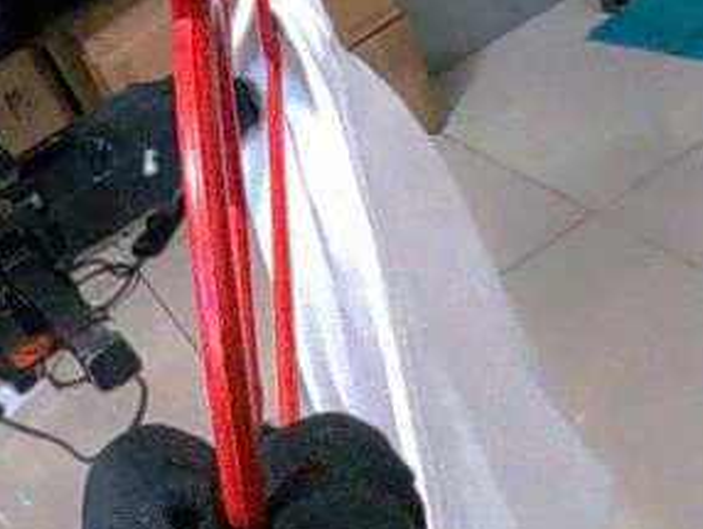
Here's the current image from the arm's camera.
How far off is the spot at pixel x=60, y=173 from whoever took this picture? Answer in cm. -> 24.6 cm.
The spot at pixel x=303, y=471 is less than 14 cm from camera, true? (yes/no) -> Yes.
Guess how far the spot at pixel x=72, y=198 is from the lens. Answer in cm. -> 24.5 cm.
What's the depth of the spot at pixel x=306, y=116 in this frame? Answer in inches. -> 9.1 in.
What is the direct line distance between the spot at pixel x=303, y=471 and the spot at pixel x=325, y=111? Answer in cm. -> 15.3 cm.
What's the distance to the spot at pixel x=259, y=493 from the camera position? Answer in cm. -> 7.9 cm.
